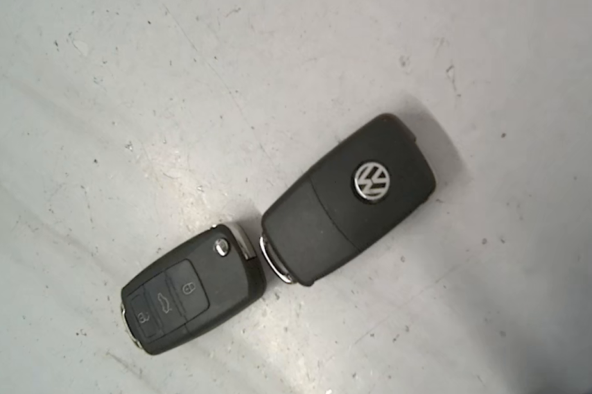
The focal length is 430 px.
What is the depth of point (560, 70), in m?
0.141
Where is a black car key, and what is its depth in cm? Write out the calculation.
Pixel: (365, 187)
Edge pixels: (270, 262), (416, 145)
Size in pixels = √((416 - 270)² + (262 - 145)²) = 187 px
Real size ≈ 6.7 cm
Depth = focal length × real size / size in pixels = 430 × 6.7 / 187 = 15.4 cm
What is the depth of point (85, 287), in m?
0.206
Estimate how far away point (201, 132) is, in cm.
17.8
